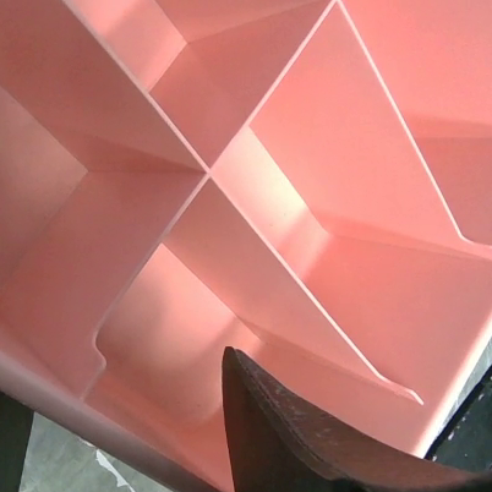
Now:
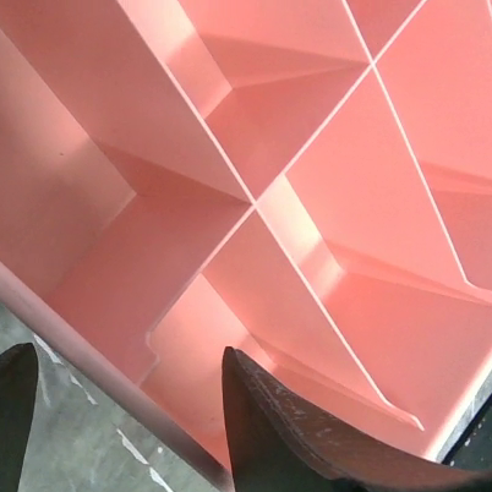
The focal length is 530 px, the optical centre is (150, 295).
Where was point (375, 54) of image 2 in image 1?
out of view
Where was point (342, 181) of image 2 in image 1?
[312, 125]
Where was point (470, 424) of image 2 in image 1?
[454, 416]
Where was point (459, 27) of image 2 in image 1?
out of view
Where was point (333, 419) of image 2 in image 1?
on the gripper
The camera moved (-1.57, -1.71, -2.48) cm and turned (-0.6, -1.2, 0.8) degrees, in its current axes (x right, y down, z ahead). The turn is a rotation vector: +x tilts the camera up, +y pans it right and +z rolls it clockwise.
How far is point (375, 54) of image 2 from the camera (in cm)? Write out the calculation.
Same point in image 1: out of view, so can't triangulate
Depth ≈ 15.5 cm
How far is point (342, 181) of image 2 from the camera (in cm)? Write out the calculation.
Same point in image 1: (312, 125)
Lens distortion: small
With the camera's turn undone = (312, 125) rotated by (0.6, 1.2, -0.8) degrees = (322, 115)
Parallax in y = 115 - 181 = -66 px
Pixels from centre = 115 - 295 = -180 px
Depth = (focal length · move down - pixels from centre · move ahead) / parallax = (530 · (-1.71) - (-180) · (-2.48)) / (-66) = (-906.3 - 446.4) / (-66) = -1352.7 / (-66) = 20.5 cm
